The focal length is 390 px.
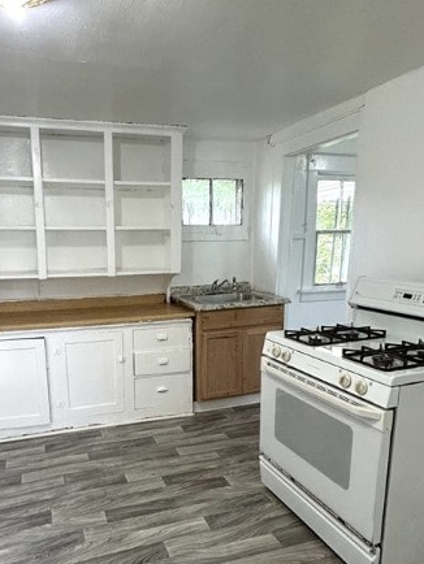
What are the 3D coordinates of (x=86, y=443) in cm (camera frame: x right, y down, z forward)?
(-92, 118, 264)

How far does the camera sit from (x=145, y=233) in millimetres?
3538

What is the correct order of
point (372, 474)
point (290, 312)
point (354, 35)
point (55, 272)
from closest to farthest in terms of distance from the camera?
1. point (372, 474)
2. point (354, 35)
3. point (55, 272)
4. point (290, 312)

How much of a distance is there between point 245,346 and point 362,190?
1.43 m

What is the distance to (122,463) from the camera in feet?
7.97

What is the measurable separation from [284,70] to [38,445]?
9.35 feet

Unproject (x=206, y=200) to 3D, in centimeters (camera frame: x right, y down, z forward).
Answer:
(-10, -76, 389)

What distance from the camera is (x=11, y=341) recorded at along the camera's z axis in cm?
260

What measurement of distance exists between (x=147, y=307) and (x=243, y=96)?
1.76 meters

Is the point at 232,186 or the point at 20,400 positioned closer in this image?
the point at 20,400

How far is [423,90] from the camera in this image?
2.42m

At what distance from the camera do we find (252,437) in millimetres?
2899

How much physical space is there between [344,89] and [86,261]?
223cm

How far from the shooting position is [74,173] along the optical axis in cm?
327

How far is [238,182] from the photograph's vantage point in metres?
4.03

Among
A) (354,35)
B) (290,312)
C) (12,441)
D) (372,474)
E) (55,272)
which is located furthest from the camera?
(290,312)

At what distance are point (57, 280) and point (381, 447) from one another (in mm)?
2668

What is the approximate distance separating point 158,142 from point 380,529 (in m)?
3.13

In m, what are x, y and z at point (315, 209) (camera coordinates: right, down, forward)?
(0.92, -0.65, 4.01)

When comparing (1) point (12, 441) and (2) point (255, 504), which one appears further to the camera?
(1) point (12, 441)

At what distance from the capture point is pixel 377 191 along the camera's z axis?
8.98ft

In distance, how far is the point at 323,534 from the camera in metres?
1.85
